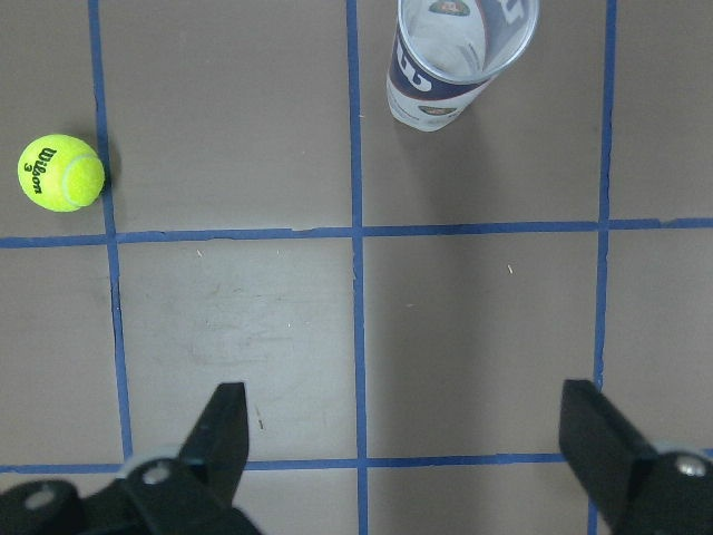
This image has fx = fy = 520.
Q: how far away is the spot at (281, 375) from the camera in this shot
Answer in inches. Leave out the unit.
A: 20.7
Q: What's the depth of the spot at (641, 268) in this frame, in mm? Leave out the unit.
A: 513
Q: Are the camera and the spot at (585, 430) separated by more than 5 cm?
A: yes
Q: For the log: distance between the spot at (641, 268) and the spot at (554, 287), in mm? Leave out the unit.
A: 87
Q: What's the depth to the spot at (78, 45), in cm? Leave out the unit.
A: 48.6
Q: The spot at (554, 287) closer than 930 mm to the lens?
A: yes
